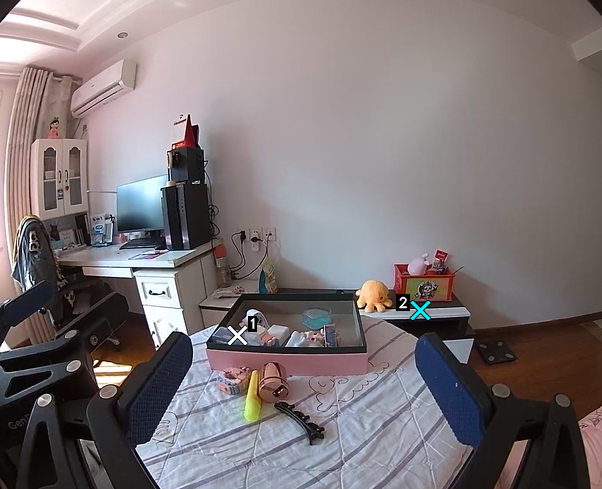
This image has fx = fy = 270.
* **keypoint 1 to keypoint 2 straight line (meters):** 1.11
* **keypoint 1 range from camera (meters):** 0.45
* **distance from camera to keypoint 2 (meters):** 1.27
